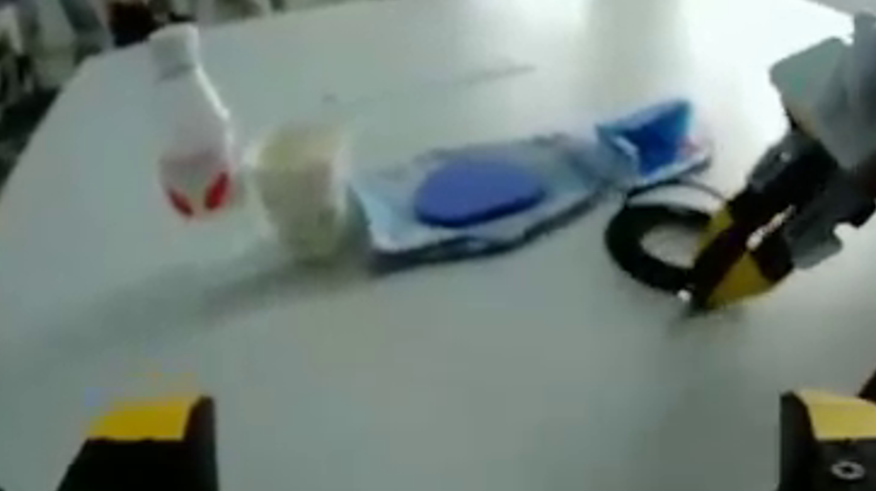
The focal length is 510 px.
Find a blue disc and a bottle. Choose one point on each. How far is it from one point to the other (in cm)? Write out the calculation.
Blue disc: pixel (458, 194), depth ~ 40.7 cm
Bottle: pixel (189, 110), depth ~ 26.3 cm
Gap across the image ~ 16.0 cm
Depth gap = 40.7 - 26.3 = 14.4 cm
Total distance = sqrt(gap across the image**2 + depth gap**2) = sqrt(16.0**2 + 14.4**2) = 21.5 cm
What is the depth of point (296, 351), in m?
0.280
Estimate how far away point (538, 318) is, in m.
0.314
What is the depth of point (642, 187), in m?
0.446
